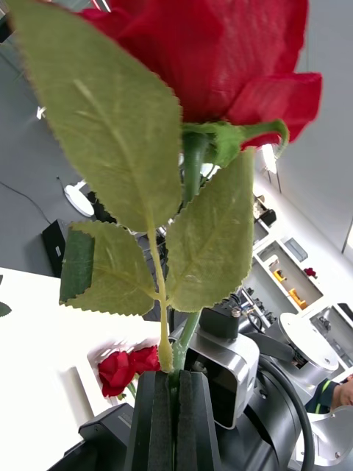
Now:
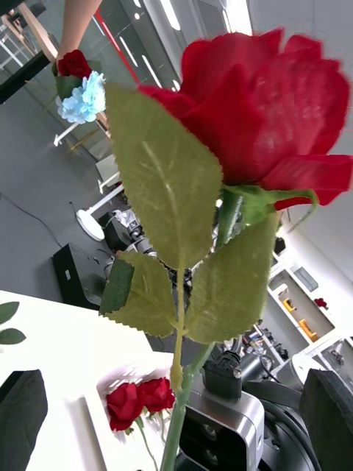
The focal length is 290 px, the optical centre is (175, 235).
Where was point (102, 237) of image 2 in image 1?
[92, 213]
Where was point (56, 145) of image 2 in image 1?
[39, 118]
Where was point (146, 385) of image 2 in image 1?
[138, 353]
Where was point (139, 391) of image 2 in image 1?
[130, 359]
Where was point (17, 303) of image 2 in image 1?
[1, 276]
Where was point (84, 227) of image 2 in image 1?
[73, 203]
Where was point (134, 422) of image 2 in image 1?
[127, 388]
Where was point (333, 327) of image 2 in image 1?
[321, 295]
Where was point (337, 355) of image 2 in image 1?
[325, 321]
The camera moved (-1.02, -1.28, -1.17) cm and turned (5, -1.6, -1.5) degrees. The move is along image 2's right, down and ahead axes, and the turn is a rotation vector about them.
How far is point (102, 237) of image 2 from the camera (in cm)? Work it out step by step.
Match in image 1: (92, 213)
Lens distortion: small
Corrected for the turn = (92, 213) rotated by (-5, 1.6, 1.5) degrees = (101, 236)
Parallax in x = 101 - 102 = -1 px, too small to triangulate
Estimated depth ≈ 359.2 cm
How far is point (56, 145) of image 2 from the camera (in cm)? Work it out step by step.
Match in image 1: (39, 118)
Lens distortion: small
Corrected for the turn = (39, 118) rotated by (-5, 1.6, 1.5) degrees = (55, 144)
Parallax in x = 55 - 56 = -1 px, too small to triangulate
Estimated depth ≈ 444.8 cm
